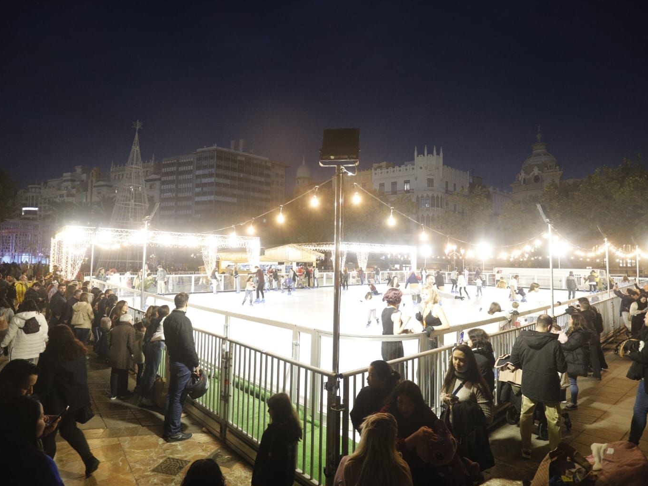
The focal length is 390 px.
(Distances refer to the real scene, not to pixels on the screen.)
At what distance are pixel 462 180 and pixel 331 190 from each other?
32.0 metres

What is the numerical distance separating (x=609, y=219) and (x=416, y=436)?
33109 millimetres

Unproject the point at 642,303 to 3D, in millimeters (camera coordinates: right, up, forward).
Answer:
(7612, -1445, 9251)

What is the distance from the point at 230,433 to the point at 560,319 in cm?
731

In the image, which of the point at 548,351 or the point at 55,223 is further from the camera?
the point at 55,223

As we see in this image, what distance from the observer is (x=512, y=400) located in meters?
4.88

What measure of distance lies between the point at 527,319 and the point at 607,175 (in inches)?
1202

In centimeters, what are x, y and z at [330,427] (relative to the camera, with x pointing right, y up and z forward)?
(6, -156, 328)

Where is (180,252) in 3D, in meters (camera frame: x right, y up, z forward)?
(-22.93, -1.56, 61.83)

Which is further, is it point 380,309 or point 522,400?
point 380,309

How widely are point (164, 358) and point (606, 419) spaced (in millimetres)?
6504

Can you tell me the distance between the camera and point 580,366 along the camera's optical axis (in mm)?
5372

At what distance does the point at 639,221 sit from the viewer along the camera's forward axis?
82.7ft

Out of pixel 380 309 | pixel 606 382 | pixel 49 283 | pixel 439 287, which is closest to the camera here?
pixel 606 382

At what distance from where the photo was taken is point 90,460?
12.3ft

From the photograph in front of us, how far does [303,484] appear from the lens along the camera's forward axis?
139 inches

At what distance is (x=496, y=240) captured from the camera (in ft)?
180

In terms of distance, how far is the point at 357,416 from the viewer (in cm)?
298

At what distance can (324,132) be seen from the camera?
3854mm

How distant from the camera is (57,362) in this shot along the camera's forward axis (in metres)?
3.57

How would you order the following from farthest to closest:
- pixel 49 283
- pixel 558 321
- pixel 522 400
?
1. pixel 49 283
2. pixel 558 321
3. pixel 522 400

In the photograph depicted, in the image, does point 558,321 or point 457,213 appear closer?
point 558,321

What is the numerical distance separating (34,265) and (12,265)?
28.2ft
